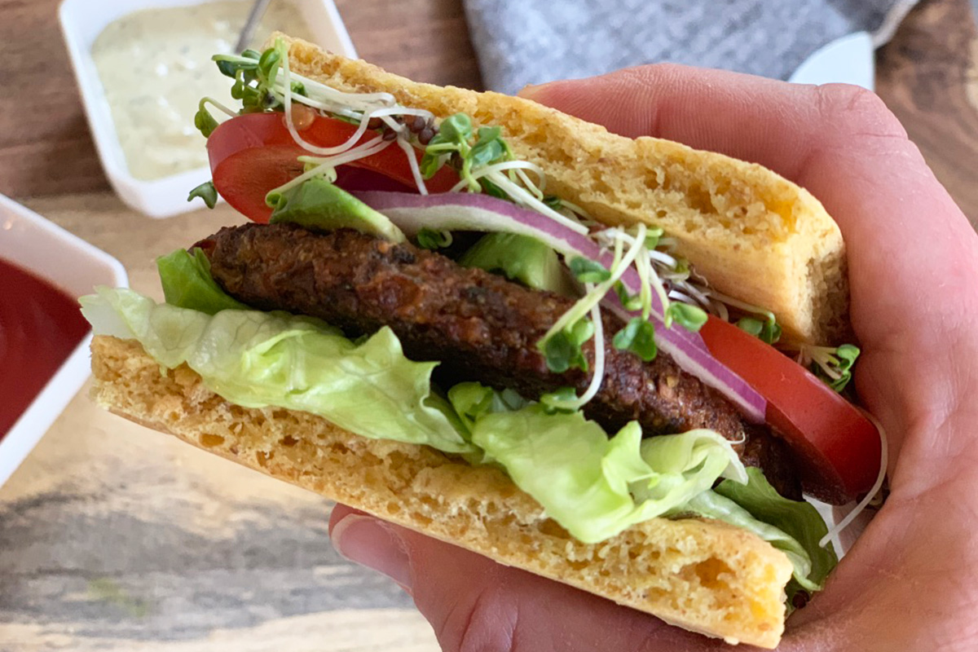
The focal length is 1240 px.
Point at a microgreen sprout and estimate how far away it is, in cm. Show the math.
Location: (588, 304)
Edge pixels: (544, 354), (645, 226)
Apparent size = sqrt((645 - 544)^2 + (354 - 226)^2) = 163 px
True size: about 2.3 cm
Distance = focal length * true size / apparent size = 1240 * 2.3 / 163 = 17.5 cm
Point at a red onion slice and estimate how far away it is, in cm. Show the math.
Location: (569, 246)
Edge pixels: (355, 194), (766, 402)
Apparent size = sqrt((766 - 355)^2 + (402 - 194)^2) = 461 px
True size: about 7.1 cm
Distance = focal length * true size / apparent size = 1240 * 7.1 / 461 = 19.1 cm
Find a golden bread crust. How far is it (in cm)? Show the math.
Location: (657, 191)
Edge pixels: (278, 34), (845, 280)
Apparent size = sqrt((845 - 278)^2 + (280 - 34)^2) = 618 px
True size: about 9.6 cm
Distance = focal length * true size / apparent size = 1240 * 9.6 / 618 = 19.3 cm
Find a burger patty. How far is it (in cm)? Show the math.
Location: (470, 327)
Edge pixels: (206, 239), (788, 454)
Apparent size = sqrt((788 - 206)^2 + (454 - 239)^2) = 620 px
True size: about 9.2 cm
Distance = focal length * true size / apparent size = 1240 * 9.2 / 620 = 18.4 cm
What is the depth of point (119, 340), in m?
0.199
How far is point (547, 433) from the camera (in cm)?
18.0
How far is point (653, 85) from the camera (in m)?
0.268
